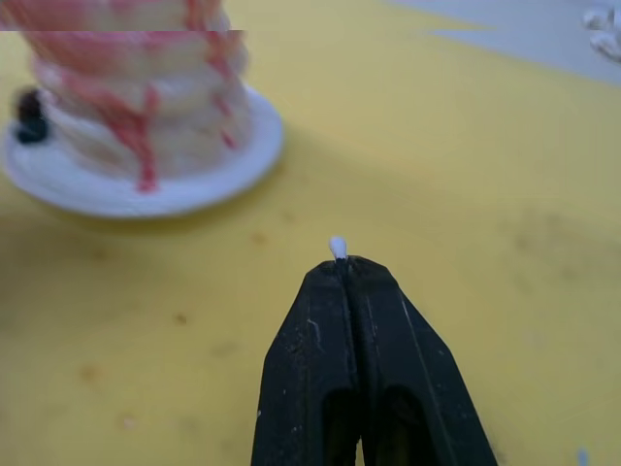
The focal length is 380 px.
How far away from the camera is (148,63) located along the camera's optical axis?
0.402ft

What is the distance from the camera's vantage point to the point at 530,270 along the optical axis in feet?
0.522

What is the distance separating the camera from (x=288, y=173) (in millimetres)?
187

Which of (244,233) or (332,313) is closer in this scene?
(332,313)

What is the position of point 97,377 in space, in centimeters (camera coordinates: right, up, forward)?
(-6.3, -4.3, 11.0)

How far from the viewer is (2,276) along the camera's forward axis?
0.129 meters

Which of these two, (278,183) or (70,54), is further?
(278,183)

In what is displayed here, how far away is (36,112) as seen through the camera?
16.1 centimetres

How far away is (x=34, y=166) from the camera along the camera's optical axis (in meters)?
0.150

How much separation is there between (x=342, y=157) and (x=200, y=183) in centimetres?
8.0

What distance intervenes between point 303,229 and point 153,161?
65 millimetres

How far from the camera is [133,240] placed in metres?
0.147

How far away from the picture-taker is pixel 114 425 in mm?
101

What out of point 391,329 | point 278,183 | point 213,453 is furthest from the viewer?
point 278,183

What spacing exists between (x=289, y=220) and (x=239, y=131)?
44 millimetres

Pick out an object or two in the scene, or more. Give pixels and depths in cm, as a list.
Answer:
- short match (339, 248): 14.7 cm

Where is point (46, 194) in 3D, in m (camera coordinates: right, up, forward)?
(-0.100, 0.013, 0.141)

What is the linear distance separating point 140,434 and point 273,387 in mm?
64
